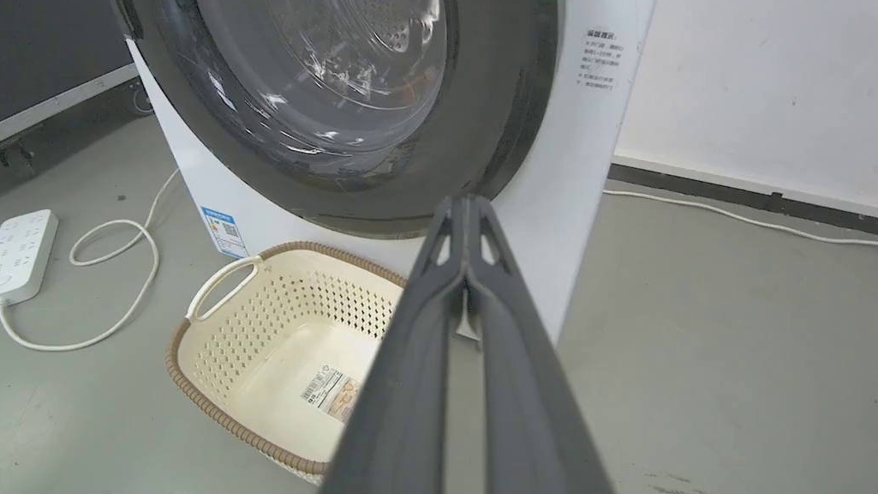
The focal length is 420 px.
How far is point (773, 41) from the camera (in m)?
0.724
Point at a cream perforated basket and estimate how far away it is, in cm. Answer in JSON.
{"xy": [269, 361], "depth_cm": 61.7}
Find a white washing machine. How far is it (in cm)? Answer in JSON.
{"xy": [386, 27], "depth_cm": 42.2}
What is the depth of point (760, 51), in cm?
73.9
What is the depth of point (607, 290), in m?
0.740
